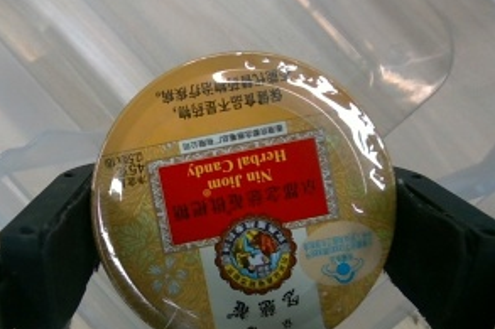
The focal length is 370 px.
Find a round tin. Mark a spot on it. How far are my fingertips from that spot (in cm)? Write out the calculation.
Where the fingertips would meet: pixel (234, 184), depth ≈ 11.2 cm
Round tin: pixel (244, 193), depth ≈ 7.0 cm
Ahead = object depth - fingertip depth = 7.0 - 11.2 = -4.2 cm
Right of the fingertips ≈ -0.1 cm
Down from the fingertips ≈ -0.1 cm
Straight-line distance = √(ahead² + right² + down²) = √((-4.2)² + (-0.1)² + (-0.1)²) = 4.2 cm
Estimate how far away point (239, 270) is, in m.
0.07
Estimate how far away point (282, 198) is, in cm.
7.1
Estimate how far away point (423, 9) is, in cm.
18.6
